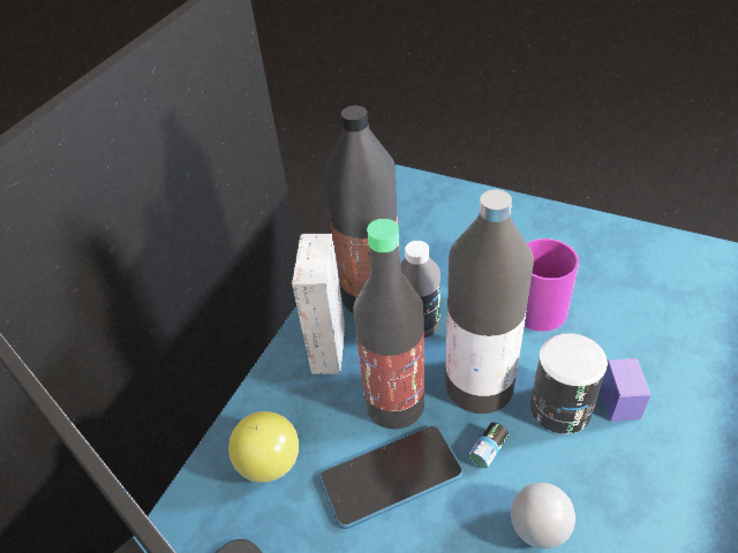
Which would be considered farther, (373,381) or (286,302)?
(286,302)

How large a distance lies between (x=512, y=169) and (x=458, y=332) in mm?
1651

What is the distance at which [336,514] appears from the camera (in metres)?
0.76

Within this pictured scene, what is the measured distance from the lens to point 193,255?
3.831ft

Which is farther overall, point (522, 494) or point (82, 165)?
point (82, 165)

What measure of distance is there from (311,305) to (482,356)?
208 mm

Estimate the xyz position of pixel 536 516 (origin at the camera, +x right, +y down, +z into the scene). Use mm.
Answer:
(171, 245, 688)

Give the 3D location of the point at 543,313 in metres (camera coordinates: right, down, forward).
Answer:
(0.234, 0.050, 0.904)

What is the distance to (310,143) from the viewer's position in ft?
8.17

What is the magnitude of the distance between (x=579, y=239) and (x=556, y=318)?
19.4cm

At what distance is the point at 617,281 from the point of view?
0.98 m

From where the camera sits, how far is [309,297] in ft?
2.60

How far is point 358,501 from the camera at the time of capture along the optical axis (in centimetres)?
76.8

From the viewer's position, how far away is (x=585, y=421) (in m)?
0.80

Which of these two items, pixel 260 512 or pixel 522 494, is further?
pixel 260 512

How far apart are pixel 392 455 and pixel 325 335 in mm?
167

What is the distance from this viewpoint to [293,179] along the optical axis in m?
2.35
